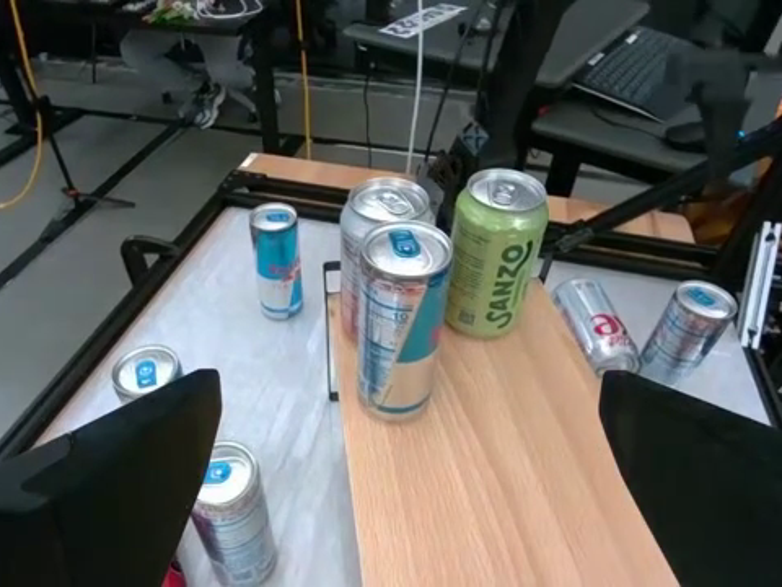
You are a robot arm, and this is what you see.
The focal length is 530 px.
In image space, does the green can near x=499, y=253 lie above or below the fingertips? above
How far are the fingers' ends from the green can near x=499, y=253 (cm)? approximately 27.5 centimeters
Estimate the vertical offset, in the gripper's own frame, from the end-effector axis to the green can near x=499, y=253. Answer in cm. down: 4.0 centimeters
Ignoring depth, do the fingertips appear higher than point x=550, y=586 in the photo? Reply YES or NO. YES
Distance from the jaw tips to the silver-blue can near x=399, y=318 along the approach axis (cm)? approximately 18.6 centimeters
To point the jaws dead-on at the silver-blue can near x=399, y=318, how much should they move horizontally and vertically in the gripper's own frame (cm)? right: 1.3 centimeters; down: 6.0 centimeters
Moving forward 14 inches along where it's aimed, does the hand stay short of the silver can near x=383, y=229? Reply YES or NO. NO
